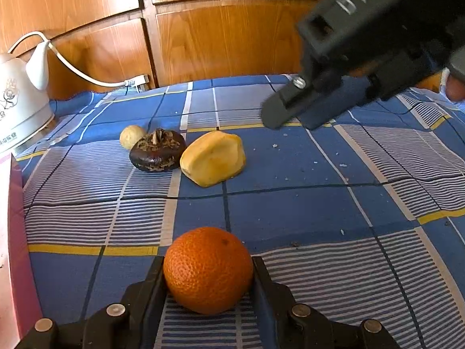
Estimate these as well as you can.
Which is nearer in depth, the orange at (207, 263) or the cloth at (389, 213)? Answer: the orange
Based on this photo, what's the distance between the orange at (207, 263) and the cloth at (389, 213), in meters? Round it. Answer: approximately 0.14 m
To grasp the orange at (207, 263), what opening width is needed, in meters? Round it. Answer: approximately 0.04 m
